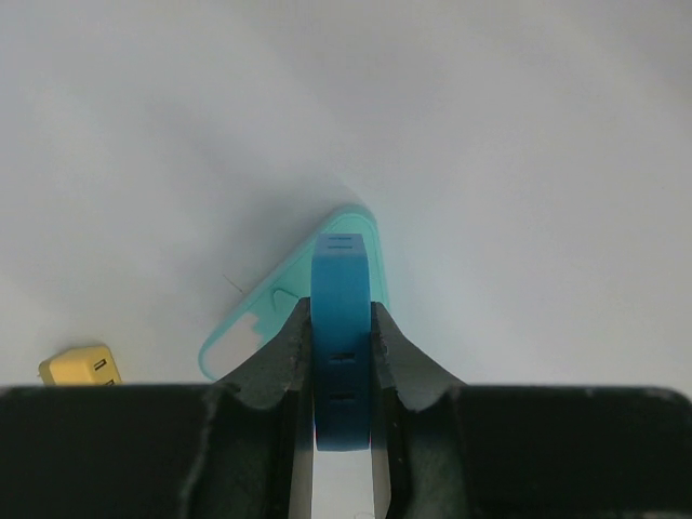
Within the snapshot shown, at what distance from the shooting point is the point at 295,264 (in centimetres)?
26.7

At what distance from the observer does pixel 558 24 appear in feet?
0.678

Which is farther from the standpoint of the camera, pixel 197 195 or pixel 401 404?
pixel 197 195

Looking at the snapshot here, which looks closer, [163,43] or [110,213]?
[163,43]

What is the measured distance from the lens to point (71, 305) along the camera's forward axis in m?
0.317

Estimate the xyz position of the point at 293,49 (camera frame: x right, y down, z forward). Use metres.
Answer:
(-0.032, -0.120, 0.236)

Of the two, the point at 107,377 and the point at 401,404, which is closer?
the point at 401,404

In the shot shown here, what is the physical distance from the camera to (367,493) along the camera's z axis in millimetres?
307

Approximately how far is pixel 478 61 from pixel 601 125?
0.071 m

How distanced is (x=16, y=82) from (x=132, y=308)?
0.553 ft

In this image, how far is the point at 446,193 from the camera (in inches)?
9.43

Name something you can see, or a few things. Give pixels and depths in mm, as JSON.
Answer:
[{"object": "blue plug", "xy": [343, 283], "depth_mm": 118}, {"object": "counter", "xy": [519, 162], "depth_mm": 227}, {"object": "teal power strip", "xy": [247, 338], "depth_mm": 291}]

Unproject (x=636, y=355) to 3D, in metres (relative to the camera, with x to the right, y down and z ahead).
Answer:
(0.165, 0.053, 0.241)

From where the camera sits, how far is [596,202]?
224 mm

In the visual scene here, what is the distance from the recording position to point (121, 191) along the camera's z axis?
0.282m

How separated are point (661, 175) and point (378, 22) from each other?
0.167 m

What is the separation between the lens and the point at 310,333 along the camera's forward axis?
0.116 metres

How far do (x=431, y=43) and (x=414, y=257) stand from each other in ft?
0.384
